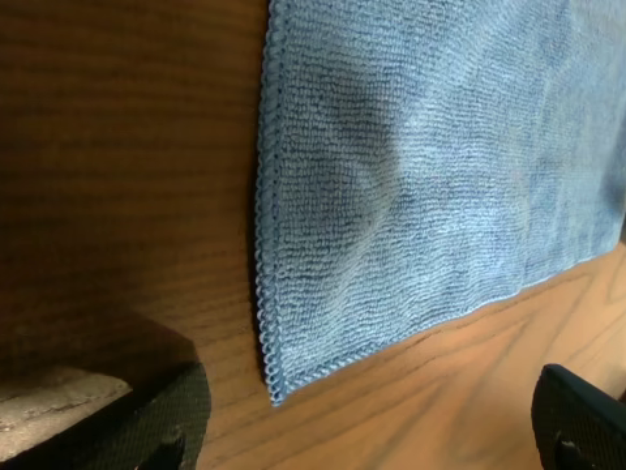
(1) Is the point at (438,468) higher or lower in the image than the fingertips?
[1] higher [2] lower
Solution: [2]
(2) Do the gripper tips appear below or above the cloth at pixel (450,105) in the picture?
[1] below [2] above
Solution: [1]
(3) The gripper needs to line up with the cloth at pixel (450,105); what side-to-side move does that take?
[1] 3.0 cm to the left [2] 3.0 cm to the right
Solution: [2]
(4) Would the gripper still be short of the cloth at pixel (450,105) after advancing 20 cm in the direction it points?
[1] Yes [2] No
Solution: [2]
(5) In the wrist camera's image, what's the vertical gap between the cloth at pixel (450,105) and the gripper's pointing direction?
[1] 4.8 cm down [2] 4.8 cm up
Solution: [2]
